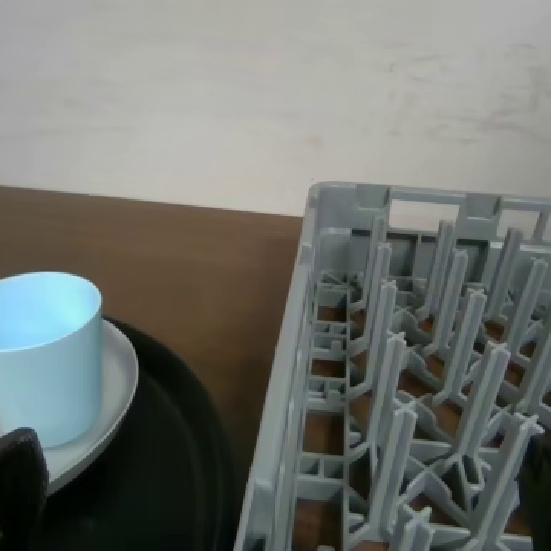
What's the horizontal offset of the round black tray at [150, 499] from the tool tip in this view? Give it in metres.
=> left 0.071 m
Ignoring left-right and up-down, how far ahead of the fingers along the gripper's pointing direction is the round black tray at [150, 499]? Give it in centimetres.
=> 12.1 cm
